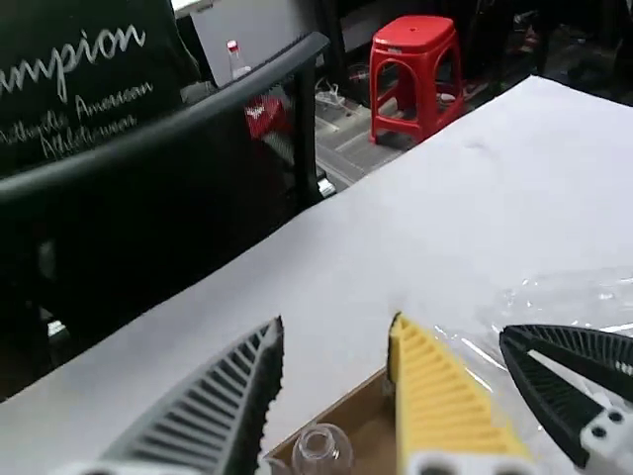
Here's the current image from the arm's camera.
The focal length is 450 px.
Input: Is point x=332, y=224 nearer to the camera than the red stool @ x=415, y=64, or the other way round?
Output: Point x=332, y=224.
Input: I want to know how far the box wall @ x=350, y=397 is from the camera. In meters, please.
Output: Roughly 0.344 m.
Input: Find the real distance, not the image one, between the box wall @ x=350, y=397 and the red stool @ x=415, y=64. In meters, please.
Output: Roughly 1.473 m.
